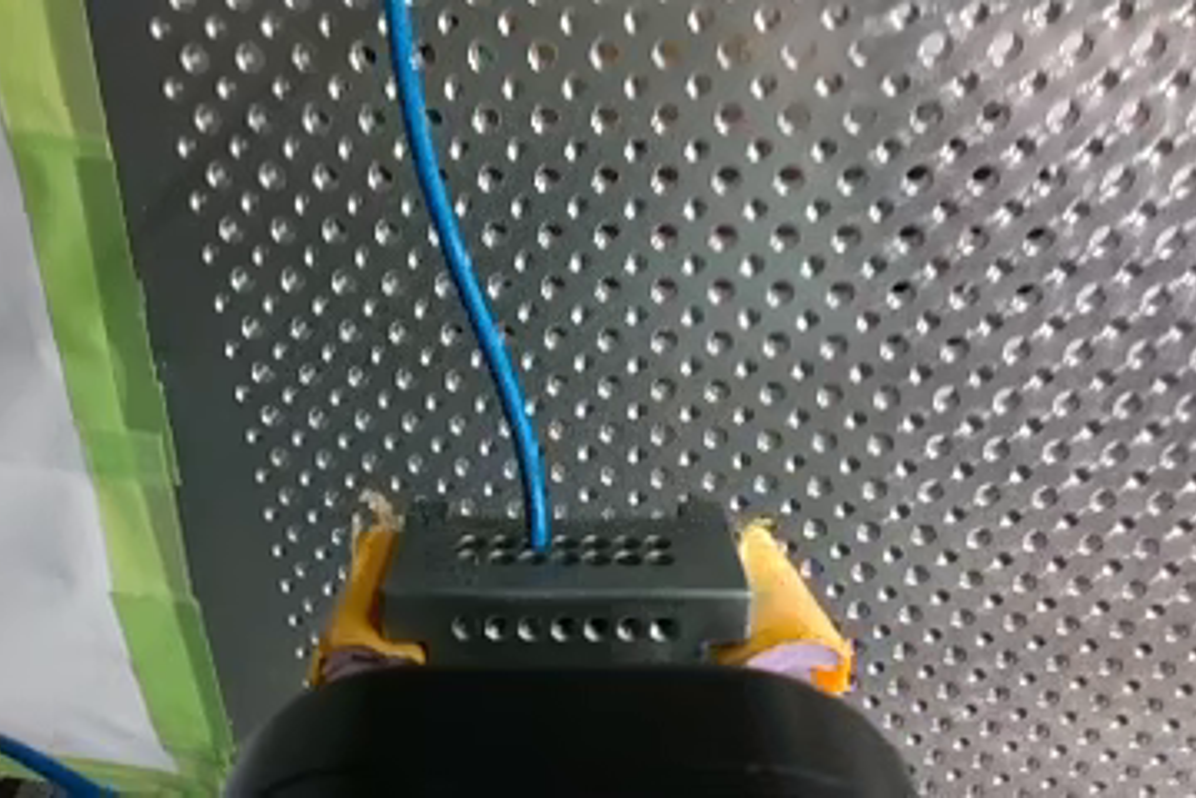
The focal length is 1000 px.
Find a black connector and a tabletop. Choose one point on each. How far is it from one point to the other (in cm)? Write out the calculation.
Black connector: at (573, 626), depth: about 11.0 cm
Tabletop: at (918, 334), depth: about 34.8 cm
Offset in the image plane: about 13.7 cm
Depth offset = 34.8 - 11.0 = 23.8 cm
Straight-line distance = sqrt(offset in the image plane^2 + depth offset^2) = sqrt(13.7^2 + 23.8^2) = 27.5 cm
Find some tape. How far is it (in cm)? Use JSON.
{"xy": [91, 334], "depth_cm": 40.5}
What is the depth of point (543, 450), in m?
0.401
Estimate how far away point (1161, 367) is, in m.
0.341
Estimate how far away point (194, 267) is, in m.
0.381
